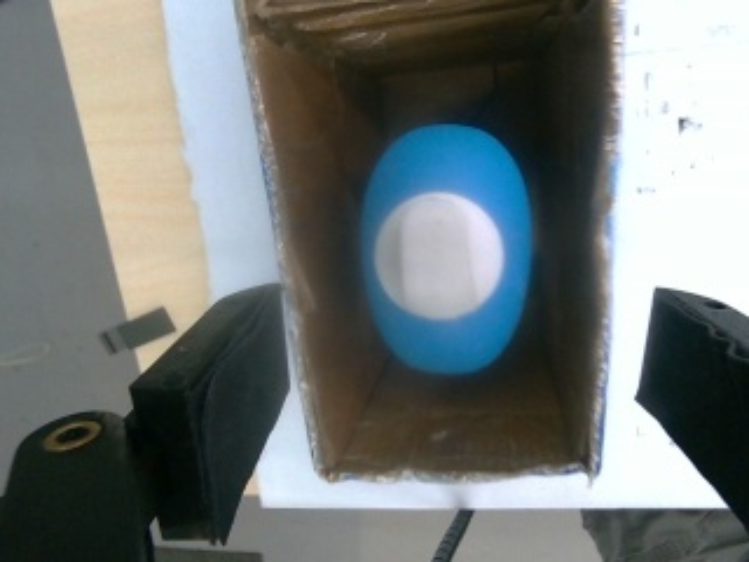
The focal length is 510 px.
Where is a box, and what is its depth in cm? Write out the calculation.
Location: (303, 270)
Edges: (277, 240), (607, 240)
Span in pixels = 607 - 277 = 330 px
Real span: about 10.0 cm
Distance = focal length * real span / span in pixels = 510 * 10.0 / 330 = 15.5 cm
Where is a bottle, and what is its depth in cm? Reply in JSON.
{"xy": [445, 251], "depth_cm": 12.5}
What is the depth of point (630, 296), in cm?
31.7
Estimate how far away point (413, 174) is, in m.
0.143
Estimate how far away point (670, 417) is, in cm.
9.1
